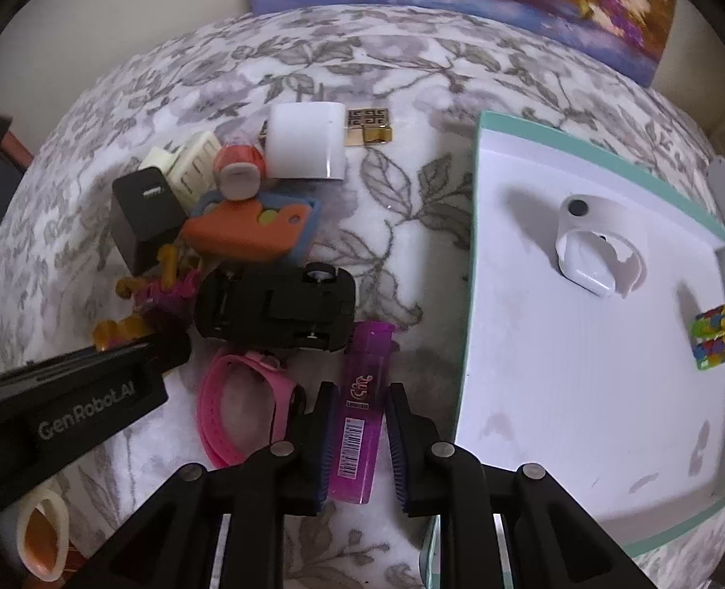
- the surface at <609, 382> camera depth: 11.6 centimetres
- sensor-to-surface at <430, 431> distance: 8.6 centimetres
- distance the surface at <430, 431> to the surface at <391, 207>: 11.3 centimetres
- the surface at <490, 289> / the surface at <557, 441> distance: 8.3 centimetres
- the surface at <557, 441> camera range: 11.1 centimetres
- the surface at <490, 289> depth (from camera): 13.6 centimetres
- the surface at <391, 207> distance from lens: 15.6 centimetres
